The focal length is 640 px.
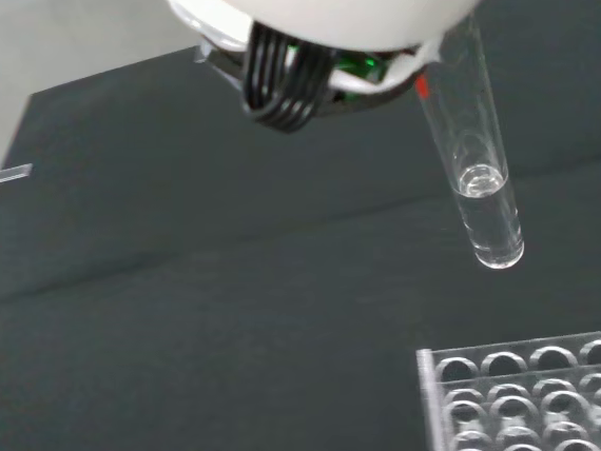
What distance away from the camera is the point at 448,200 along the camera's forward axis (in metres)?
0.50

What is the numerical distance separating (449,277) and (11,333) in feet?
1.21

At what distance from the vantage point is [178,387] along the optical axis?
1.523 feet

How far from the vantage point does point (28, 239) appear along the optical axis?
0.63 meters

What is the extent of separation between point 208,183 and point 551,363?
0.34 meters

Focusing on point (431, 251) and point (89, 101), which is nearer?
point (431, 251)

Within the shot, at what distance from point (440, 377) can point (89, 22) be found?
0.93 meters

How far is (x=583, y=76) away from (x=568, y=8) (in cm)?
10.2

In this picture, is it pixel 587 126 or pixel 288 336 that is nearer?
pixel 288 336

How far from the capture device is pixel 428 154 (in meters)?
0.54

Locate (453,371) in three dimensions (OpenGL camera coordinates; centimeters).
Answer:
(9.4, -9.0, -39.3)

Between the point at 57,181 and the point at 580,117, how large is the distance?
0.50 metres

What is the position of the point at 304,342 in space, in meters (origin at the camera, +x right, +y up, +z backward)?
(0.003, -0.084, -0.457)

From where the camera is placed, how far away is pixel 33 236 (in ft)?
2.07

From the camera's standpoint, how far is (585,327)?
0.40 meters

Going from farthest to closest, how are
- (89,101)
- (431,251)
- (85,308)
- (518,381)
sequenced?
(89,101) → (85,308) → (431,251) → (518,381)

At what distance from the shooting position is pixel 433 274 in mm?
461

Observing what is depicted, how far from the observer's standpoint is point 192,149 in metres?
0.64

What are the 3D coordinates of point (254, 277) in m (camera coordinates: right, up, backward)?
(-0.036, -0.042, -0.510)

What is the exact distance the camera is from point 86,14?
1.08 meters

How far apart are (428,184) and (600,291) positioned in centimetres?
15.6

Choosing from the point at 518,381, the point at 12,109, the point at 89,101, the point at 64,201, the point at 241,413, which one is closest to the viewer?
the point at 518,381

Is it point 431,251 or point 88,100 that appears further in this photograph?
point 88,100
